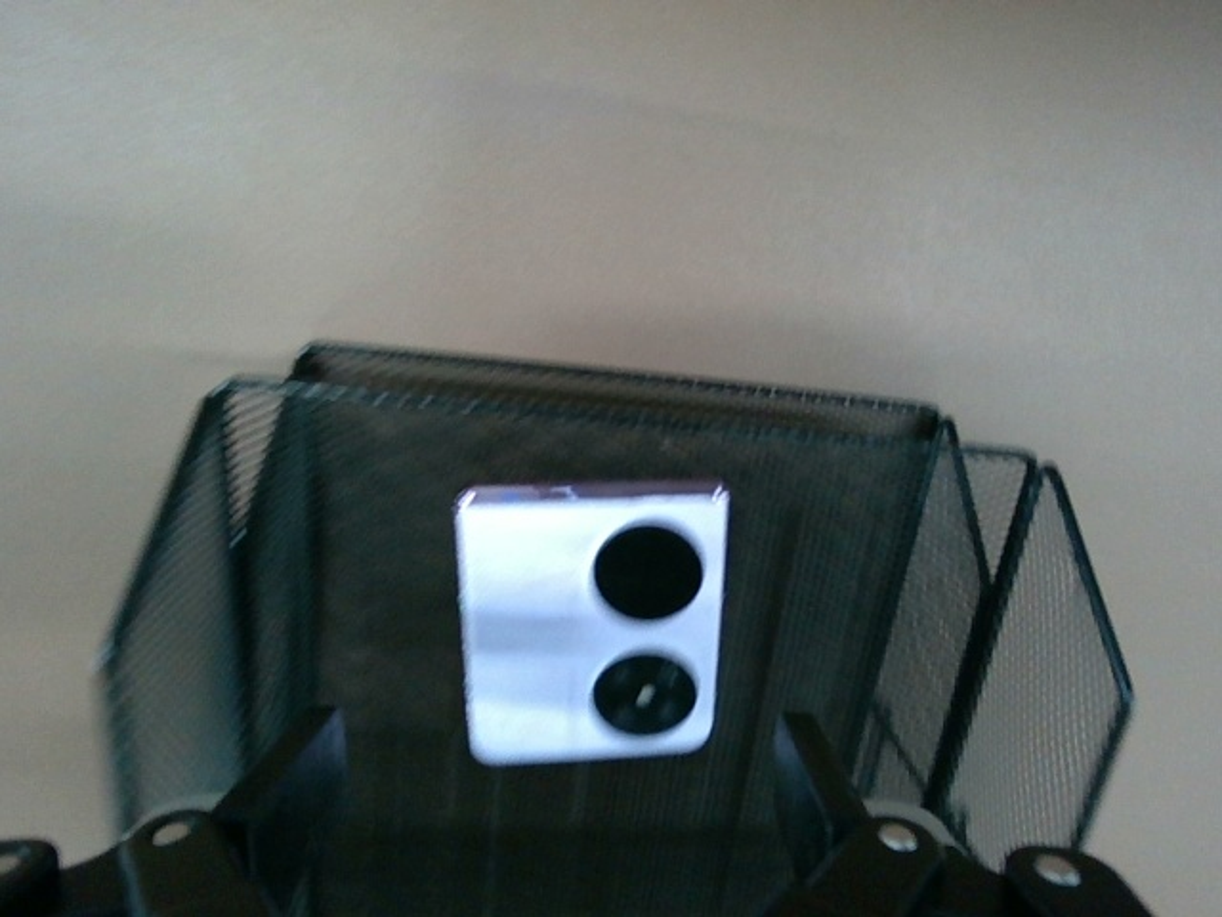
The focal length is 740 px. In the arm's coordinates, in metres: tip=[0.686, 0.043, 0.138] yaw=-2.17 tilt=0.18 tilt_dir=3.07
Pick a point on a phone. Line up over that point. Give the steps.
Phone: at (594, 619)
Where the gripper would land: (560, 631)
Offset right in the picture ~ 0.010 m
Offset up in the picture ~ 0.003 m
Picture right, in the arm's axes = (cos(yaw), sin(yaw)) = (cos(-2.17), sin(-2.17)) = (-0.564, -0.826)
Picture up, in the arm's axes = (-sin(yaw), cos(yaw)) = (0.826, -0.564)
Move = offset right * picture right + offset up * picture up = 0.010 * (-0.564, -0.826) + 0.003 * (0.826, -0.564) = (-0.003, -0.010) m
New position = tip + move = (0.686, 0.043) + (-0.003, -0.010) = (0.683, 0.033) m
Length of the move = sqrt((-0.003)**2 + (-0.010)**2) = 0.010 m
Lined up already (within 0.02 m)? 0.010 < 0.02, so yes
